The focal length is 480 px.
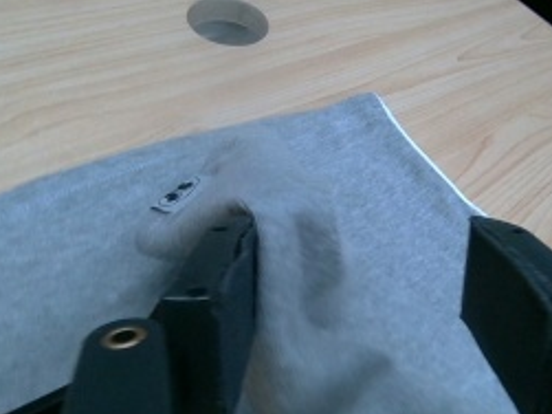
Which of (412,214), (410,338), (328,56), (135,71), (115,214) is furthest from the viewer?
(328,56)

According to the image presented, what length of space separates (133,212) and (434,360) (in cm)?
13.8

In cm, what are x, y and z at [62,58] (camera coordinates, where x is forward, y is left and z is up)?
(26.0, 11.0, 7.7)

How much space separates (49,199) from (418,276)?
0.163m

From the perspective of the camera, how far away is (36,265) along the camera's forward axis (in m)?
0.190

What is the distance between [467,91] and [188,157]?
18.7cm

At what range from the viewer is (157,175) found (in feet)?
0.733

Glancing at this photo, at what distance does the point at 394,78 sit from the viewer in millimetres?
298

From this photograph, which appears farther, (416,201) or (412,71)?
(412,71)

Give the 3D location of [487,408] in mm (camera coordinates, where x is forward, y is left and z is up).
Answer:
(167, -78, -74)

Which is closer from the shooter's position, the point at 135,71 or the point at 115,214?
the point at 115,214

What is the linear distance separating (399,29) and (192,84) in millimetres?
158

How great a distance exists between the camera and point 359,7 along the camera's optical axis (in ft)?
1.112

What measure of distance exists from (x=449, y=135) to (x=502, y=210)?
0.055 meters

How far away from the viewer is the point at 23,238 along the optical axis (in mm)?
196

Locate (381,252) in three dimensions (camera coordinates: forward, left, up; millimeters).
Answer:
(218, -49, -21)

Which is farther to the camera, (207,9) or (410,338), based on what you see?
(207,9)

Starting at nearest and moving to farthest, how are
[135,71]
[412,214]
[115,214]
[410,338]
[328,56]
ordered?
[410,338], [115,214], [412,214], [135,71], [328,56]

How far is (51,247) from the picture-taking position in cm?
19.5

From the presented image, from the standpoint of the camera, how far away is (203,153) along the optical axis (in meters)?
0.237

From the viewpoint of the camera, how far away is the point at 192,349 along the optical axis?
70 mm

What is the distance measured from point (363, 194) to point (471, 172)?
0.227 feet

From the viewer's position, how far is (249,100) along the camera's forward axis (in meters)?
0.264
